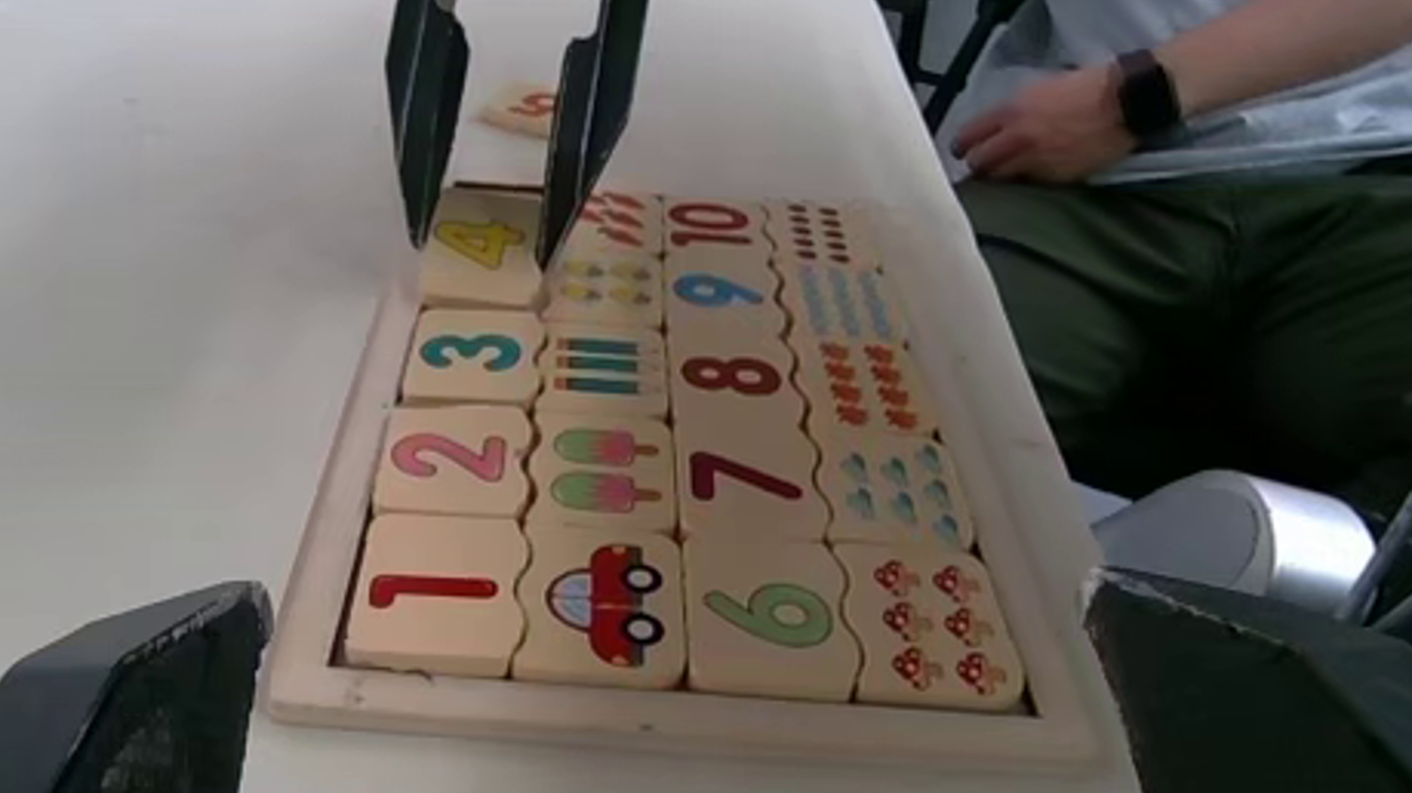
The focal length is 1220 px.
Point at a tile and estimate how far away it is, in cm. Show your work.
Position in the image: (432, 607)
Edges: (358, 588), (515, 600)
Size in the image = sqrt((515 - 358)^2 + (600 - 588)^2) = 157 px
Real size ≈ 2.7 cm
Depth = focal length * real size / size in the image = 1220 * 2.7 / 157 = 21.0 cm
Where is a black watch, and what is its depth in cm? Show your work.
Position in the image: (1152, 106)
Edges: (1133, 55), (1162, 142)
Size in the image = sqrt((1162 - 1133)^2 + (142 - 55)^2) = 92 px
Real size ≈ 6.8 cm
Depth = focal length * real size / size in the image = 1220 * 6.8 / 92 = 90.2 cm
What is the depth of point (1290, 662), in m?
0.08
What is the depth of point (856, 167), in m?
0.37
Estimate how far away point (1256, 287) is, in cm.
86.4
